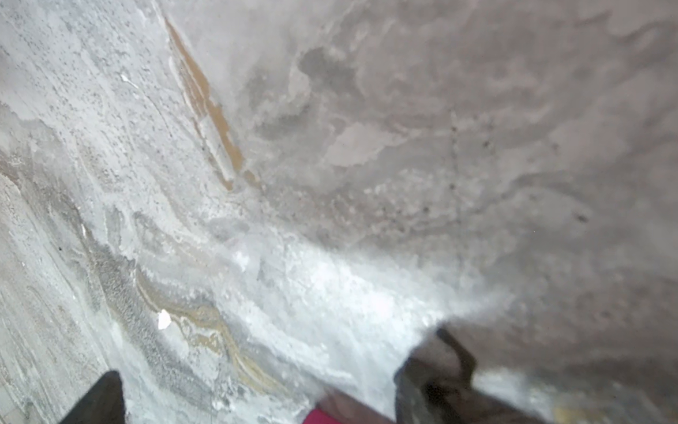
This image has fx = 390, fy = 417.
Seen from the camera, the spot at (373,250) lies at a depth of 9.8 cm.
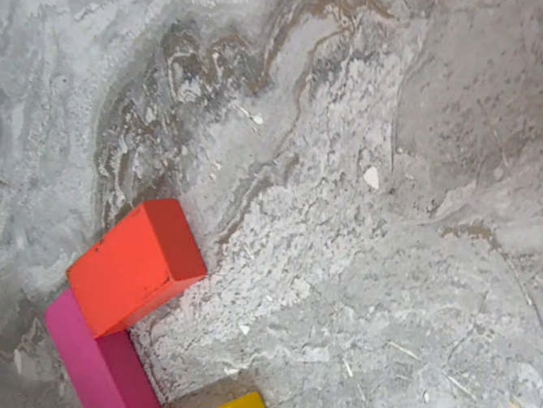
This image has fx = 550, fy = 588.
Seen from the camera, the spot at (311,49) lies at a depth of 17.3 cm.
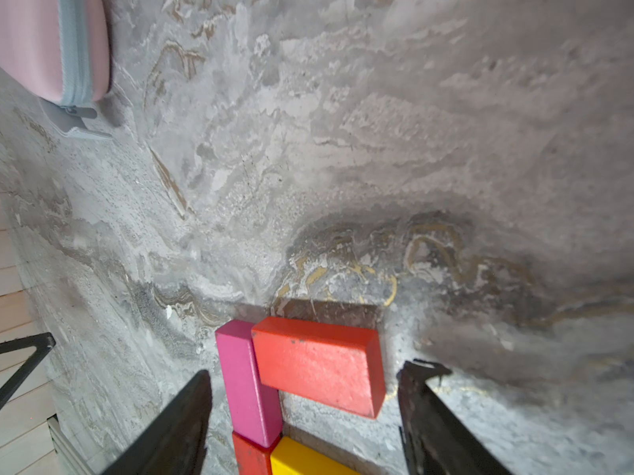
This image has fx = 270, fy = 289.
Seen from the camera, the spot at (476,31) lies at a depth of 7.9 cm.
